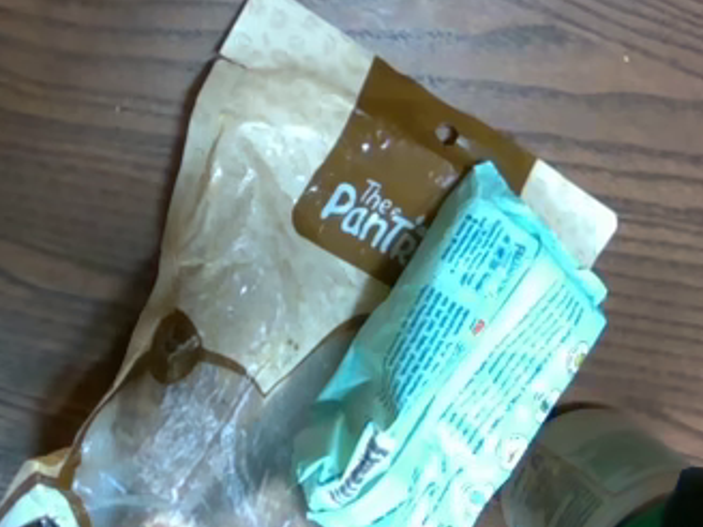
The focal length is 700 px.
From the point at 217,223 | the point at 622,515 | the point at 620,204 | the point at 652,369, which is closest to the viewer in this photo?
the point at 217,223

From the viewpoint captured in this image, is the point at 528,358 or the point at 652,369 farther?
the point at 652,369

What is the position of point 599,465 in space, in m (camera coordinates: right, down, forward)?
(0.083, 0.069, 0.245)

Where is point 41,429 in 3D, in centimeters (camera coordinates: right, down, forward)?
(-10.8, 5.8, 23.4)

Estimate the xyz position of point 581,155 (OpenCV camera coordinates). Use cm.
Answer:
(8.1, -3.8, 25.4)

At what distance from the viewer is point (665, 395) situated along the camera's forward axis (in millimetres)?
294

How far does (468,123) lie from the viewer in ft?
0.780

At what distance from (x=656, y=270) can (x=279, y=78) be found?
0.536 feet

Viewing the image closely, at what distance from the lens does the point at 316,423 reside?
21.8 centimetres

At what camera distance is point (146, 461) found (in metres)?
0.210

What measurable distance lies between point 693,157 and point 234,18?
0.173 m

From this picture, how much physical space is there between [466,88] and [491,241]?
54 mm

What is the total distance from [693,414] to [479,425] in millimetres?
124

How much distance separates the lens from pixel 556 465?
0.839ft

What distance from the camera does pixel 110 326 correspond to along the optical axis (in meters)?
0.230

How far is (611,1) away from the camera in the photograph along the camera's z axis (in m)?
0.240

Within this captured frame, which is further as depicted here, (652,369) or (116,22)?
(652,369)

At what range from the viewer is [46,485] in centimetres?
21.2

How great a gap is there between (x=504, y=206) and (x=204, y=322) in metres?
0.100

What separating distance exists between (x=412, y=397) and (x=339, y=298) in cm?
3.8

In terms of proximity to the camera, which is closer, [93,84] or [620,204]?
[93,84]

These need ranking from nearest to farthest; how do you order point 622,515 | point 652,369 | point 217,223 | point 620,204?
point 217,223, point 622,515, point 620,204, point 652,369

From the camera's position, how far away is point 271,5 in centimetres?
21.2
